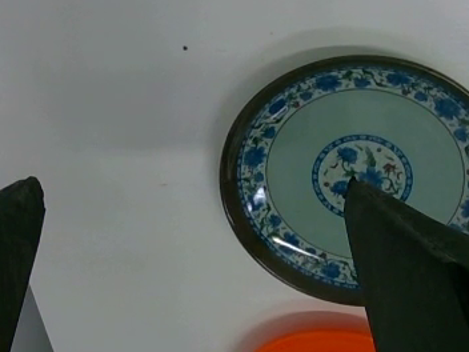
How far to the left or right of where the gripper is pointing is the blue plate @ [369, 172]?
92mm right
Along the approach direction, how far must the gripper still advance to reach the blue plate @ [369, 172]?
~82mm
